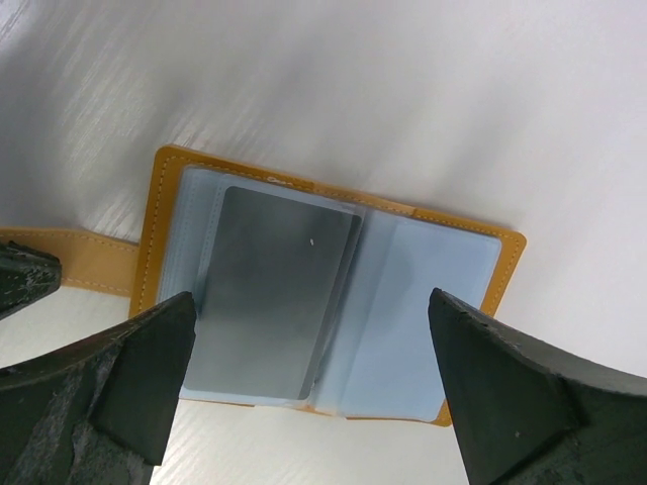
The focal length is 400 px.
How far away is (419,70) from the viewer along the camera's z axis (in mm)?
152

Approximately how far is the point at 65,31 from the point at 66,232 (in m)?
0.067

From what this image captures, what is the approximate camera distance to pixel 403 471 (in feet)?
0.691

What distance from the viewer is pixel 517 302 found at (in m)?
0.193

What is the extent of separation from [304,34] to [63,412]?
132mm

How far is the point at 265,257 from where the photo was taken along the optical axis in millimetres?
152

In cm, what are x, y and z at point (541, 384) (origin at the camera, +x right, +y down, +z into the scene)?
(4.2, 2.7, 7.6)

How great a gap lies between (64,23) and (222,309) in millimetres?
109

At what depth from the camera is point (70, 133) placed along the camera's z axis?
13.4 cm

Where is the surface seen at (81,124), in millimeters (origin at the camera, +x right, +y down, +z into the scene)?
(-83, -41, 134)

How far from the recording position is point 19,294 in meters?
0.127

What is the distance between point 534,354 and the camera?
0.292 ft

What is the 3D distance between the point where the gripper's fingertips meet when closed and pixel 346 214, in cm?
3.5

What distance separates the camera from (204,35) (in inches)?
5.27

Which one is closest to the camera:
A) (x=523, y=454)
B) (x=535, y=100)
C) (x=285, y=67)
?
(x=523, y=454)

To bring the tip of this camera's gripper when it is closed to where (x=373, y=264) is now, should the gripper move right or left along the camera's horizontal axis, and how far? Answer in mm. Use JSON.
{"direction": "right", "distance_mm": 24}

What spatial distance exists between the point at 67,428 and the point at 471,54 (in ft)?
0.565

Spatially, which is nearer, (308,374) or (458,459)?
(308,374)

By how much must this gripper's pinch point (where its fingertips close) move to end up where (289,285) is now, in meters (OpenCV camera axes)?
(-0.010, -0.004, 0.008)

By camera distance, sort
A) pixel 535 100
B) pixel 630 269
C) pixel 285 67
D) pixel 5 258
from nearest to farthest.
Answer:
pixel 5 258, pixel 285 67, pixel 535 100, pixel 630 269

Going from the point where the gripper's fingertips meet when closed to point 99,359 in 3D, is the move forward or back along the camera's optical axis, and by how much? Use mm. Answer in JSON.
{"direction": "back", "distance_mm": 66}

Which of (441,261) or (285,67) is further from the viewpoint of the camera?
(441,261)

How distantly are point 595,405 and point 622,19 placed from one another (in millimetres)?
176

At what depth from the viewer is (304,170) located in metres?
0.154

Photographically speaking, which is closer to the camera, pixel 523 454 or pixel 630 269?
pixel 523 454

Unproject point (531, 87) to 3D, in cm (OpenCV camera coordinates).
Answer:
(8.6, -6.6, 16.3)

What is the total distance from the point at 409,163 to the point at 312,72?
52 millimetres
